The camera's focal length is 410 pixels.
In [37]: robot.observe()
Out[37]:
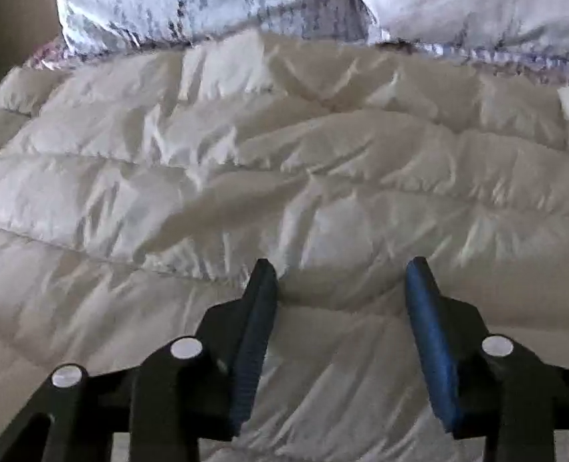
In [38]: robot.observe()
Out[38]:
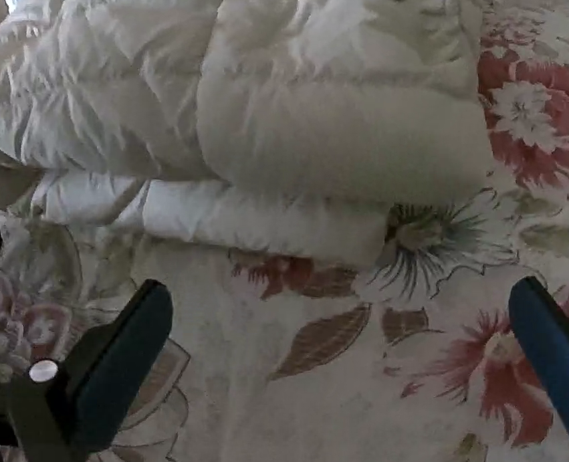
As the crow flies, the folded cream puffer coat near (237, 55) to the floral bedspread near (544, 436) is 14.6 centimeters.
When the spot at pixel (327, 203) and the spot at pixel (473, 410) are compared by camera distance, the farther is the spot at pixel (327, 203).
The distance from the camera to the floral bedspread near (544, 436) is 9.2 centimeters.
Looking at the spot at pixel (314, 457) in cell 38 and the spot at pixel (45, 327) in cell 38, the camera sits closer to the spot at pixel (314, 457) in cell 38.
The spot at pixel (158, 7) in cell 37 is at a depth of 38.2 centimeters.
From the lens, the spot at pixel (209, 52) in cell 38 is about 11.6 centimeters away.
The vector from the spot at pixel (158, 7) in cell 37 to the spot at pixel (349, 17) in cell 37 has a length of 20.8 centimeters.
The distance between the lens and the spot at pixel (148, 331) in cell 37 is 14.4 centimeters.
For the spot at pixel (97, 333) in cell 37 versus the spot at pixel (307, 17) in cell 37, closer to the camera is the spot at pixel (97, 333) in cell 37.
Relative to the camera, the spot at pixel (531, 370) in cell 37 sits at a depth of 7.0 centimeters.
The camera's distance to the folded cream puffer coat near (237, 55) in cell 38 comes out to 11.2 centimeters.
